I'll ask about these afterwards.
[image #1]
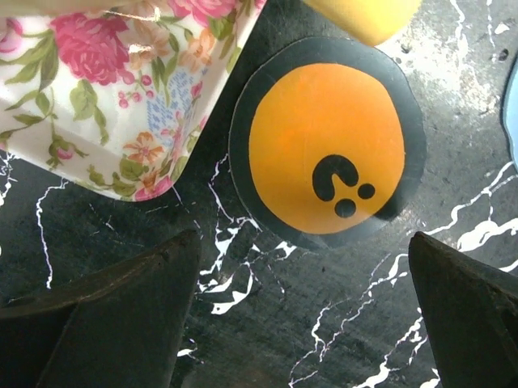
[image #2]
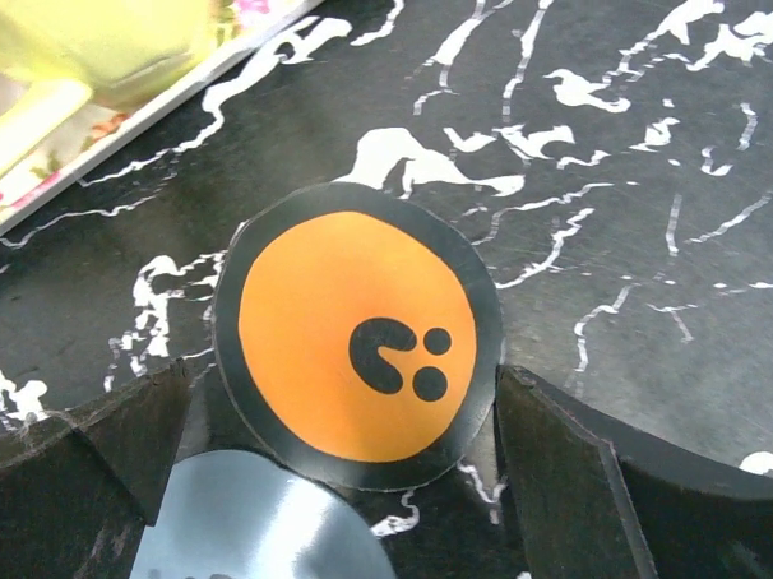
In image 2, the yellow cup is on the left.
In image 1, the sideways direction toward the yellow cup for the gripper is right.
